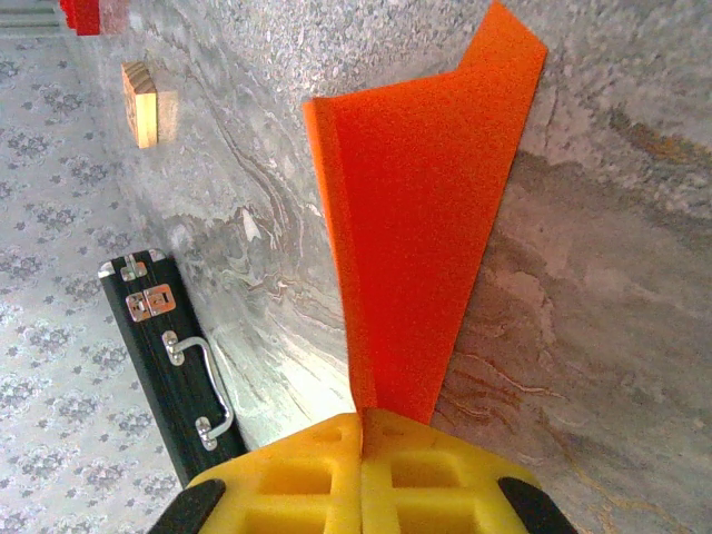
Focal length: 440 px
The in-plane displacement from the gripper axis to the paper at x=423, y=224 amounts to 0.01 m right and 0.04 m up.
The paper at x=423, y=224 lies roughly 0.05 m from the fingertips.
